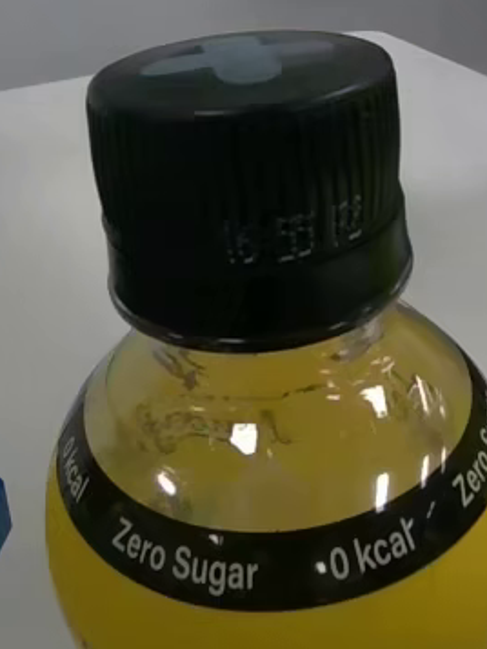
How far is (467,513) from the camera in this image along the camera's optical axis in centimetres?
11.4

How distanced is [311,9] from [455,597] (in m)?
1.90

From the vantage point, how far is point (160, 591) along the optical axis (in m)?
0.11

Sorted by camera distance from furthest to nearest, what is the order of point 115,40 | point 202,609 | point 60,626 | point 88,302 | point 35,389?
point 115,40
point 88,302
point 35,389
point 60,626
point 202,609

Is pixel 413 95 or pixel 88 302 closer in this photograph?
pixel 88 302

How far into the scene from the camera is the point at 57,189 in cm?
58.5

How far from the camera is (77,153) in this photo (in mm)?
656

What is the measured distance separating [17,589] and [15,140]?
52.9cm

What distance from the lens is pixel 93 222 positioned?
1.739ft

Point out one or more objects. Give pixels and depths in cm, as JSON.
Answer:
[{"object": "bottle", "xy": [284, 479], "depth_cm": 10.0}]

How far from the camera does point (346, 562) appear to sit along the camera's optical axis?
0.347ft

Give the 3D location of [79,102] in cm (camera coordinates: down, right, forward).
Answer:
(-24.9, -18.4, 79.3)

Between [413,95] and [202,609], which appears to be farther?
[413,95]

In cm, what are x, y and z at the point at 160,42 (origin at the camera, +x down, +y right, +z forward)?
(-68.9, -20.2, 171.5)

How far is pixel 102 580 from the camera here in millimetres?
116

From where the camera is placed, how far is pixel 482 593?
4.59 inches

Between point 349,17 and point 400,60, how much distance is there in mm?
1156
